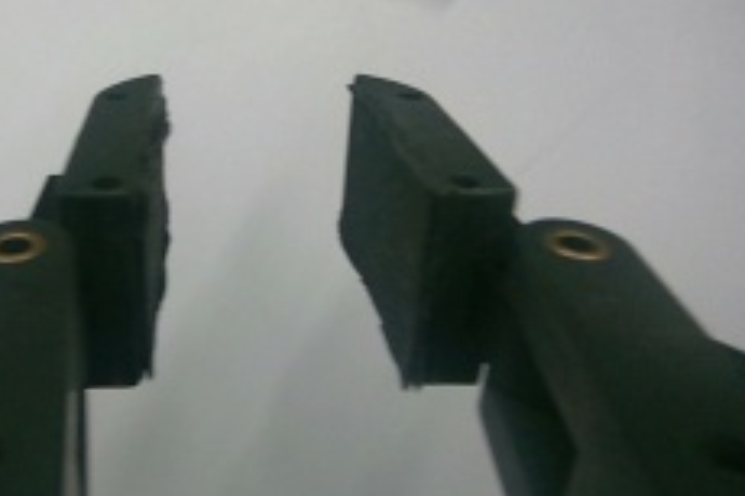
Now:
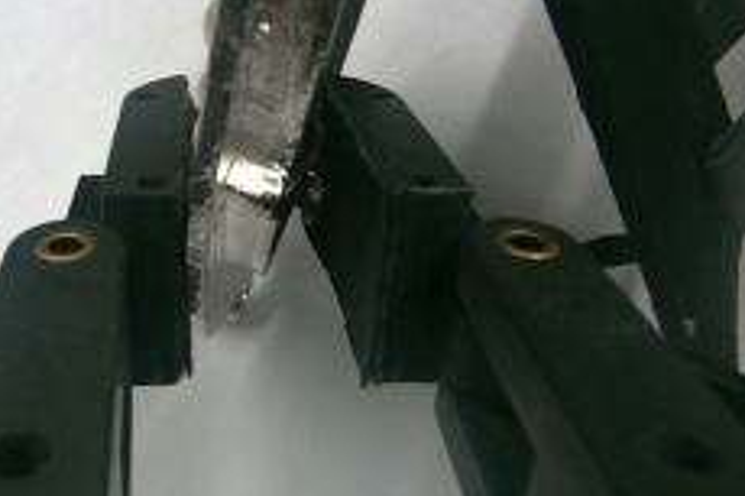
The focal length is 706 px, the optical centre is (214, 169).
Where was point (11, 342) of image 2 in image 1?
on the gripper
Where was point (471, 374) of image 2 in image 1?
on the gripper
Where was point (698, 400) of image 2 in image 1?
on the gripper
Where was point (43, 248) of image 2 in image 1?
on the gripper
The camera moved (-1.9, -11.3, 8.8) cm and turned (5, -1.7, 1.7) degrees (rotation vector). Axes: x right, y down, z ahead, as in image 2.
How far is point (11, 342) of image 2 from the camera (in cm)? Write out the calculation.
Match in image 1: it moves with the camera, so can't triangulate
Estimated depth ≈ 6.3 cm
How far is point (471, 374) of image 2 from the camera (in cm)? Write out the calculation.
Match in image 1: it moves with the camera, so can't triangulate
Estimated depth ≈ 8.0 cm
